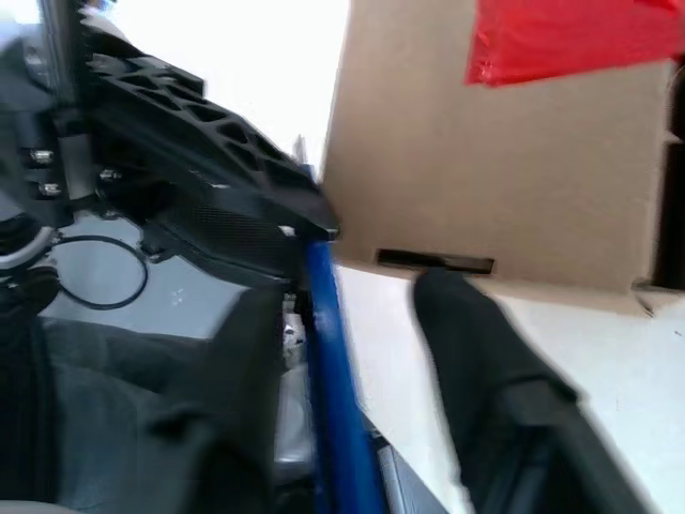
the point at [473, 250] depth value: 10.4 cm
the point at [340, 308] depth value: 10.1 cm
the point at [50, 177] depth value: 11.3 cm
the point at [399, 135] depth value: 12.4 cm
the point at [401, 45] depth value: 12.8 cm
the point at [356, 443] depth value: 8.3 cm
